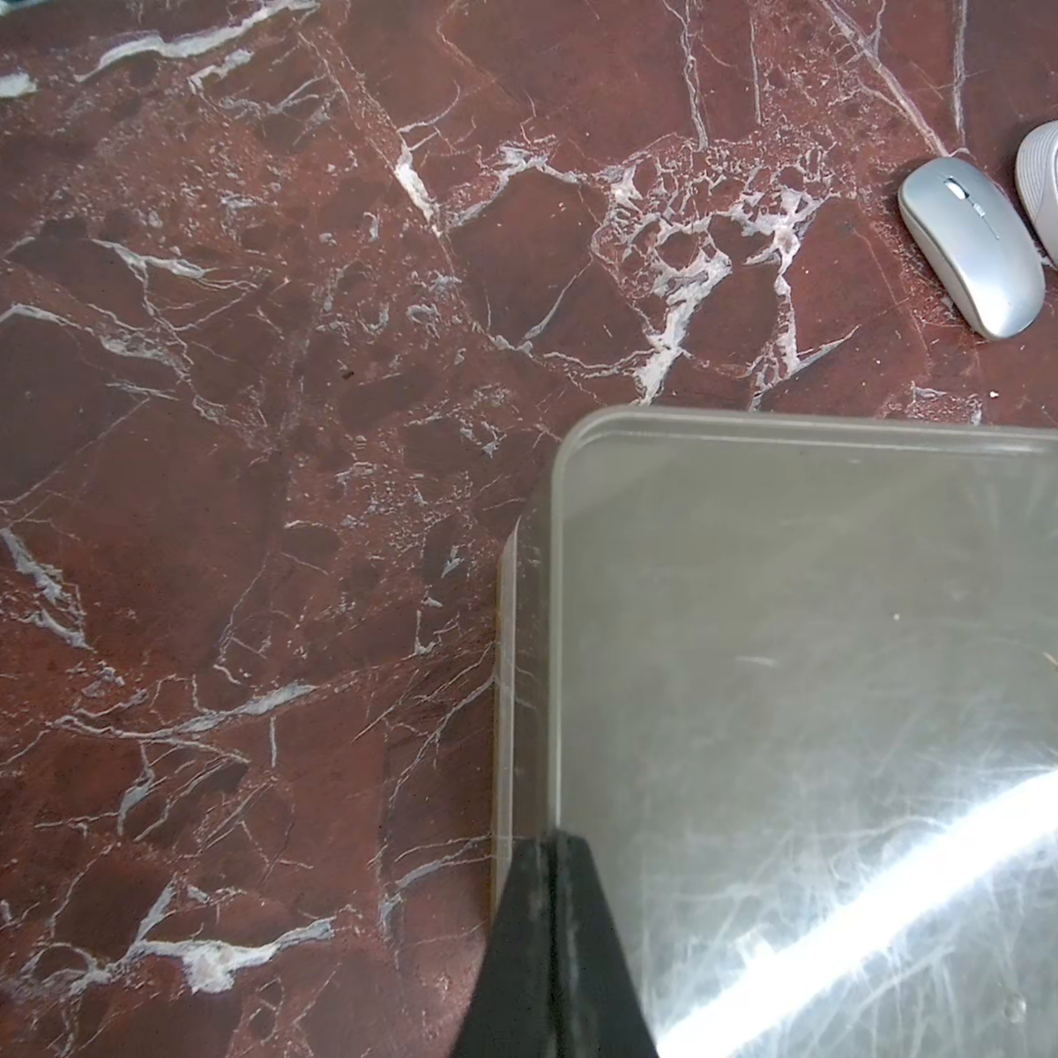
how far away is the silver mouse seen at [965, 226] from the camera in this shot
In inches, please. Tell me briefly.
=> About 13.8 inches from the camera.
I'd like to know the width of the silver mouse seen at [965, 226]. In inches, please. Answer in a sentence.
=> I'd estimate 2.3 inches.
